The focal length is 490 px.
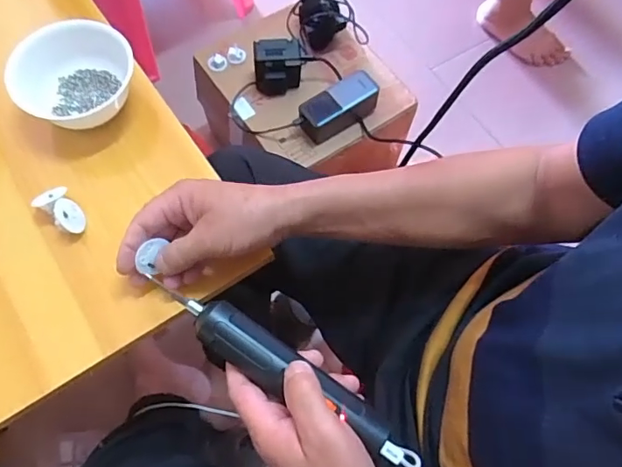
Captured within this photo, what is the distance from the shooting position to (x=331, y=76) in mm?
865

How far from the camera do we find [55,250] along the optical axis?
0.44 meters

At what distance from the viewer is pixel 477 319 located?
0.41m

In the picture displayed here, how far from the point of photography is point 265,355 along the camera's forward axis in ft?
1.17

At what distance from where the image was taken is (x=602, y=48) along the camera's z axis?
3.999 feet

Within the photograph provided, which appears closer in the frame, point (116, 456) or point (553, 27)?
point (116, 456)

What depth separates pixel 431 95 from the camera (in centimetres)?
115.8

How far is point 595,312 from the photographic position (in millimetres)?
293

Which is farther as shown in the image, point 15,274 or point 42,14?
point 42,14

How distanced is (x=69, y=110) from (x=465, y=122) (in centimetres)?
90.8

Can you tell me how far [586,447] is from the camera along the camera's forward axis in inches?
10.74

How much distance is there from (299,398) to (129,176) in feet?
0.95

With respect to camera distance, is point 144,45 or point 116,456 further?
point 144,45

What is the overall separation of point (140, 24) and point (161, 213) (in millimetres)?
786

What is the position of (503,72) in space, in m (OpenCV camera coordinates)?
(0.440, -0.368, 1.156)

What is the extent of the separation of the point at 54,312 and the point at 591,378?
409 millimetres

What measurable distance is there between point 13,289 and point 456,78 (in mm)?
1054

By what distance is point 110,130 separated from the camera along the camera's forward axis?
0.49 meters

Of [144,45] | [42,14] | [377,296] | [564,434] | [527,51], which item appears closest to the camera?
[564,434]

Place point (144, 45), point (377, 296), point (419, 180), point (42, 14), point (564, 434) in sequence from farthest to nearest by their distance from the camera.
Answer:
point (144, 45) → point (42, 14) → point (377, 296) → point (419, 180) → point (564, 434)

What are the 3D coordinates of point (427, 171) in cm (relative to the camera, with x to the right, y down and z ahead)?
(9.5, -5.1, 41.0)

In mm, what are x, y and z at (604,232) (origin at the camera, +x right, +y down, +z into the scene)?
(187, 0, 321)

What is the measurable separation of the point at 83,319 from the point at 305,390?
22.0 cm
